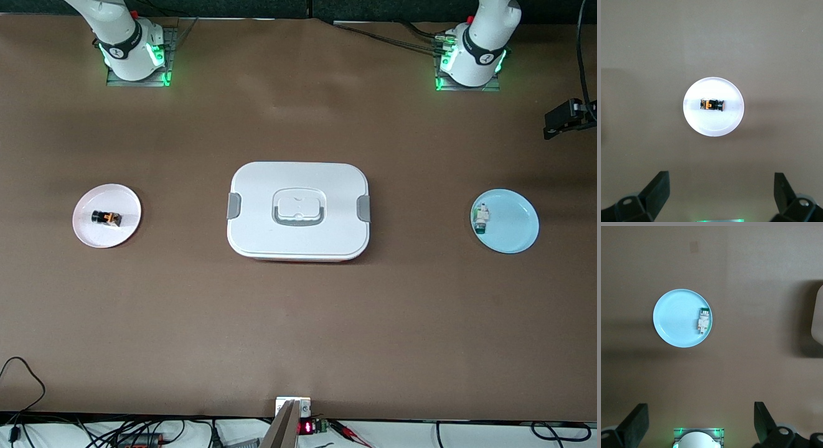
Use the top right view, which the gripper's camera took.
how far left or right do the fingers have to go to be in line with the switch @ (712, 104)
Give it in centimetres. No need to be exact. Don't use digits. Left: five centimetres
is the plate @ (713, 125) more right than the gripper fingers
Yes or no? No
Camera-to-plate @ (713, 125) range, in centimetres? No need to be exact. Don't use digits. Fifty-seven centimetres
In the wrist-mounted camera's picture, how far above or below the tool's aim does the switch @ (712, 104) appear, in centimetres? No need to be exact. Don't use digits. Up: four centimetres
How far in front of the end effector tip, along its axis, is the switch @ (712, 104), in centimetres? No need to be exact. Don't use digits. Thirty-seven centimetres
